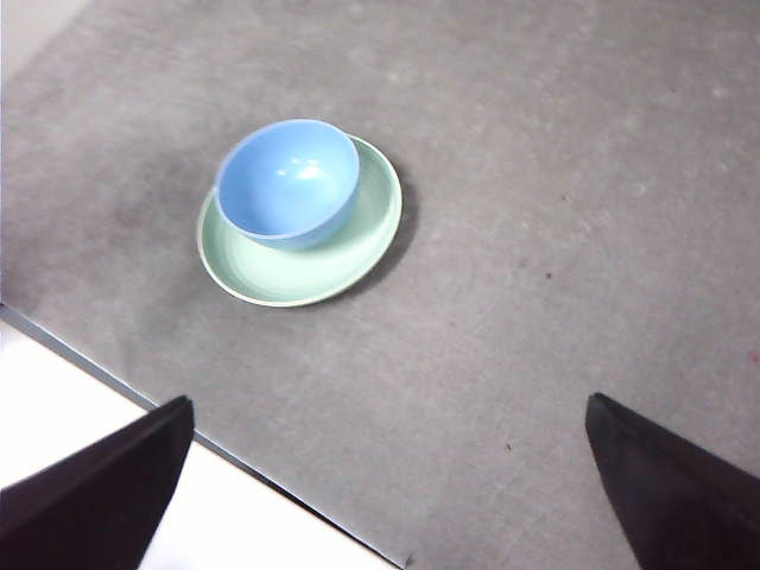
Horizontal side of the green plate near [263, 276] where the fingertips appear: right
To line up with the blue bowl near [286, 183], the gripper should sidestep left.
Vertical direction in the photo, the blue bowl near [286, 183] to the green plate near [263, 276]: down.
